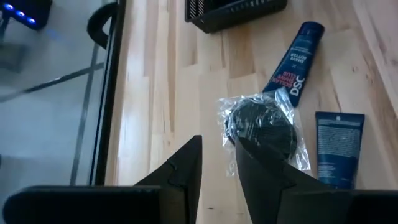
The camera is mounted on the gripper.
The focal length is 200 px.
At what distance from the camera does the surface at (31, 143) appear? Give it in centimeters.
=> 204.7 cm
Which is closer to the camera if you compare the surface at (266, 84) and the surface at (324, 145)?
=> the surface at (324, 145)
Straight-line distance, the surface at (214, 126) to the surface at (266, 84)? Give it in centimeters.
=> 9.3 cm
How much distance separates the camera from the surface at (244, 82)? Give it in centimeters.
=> 28.9 cm
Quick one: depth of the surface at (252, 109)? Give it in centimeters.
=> 25.8 cm
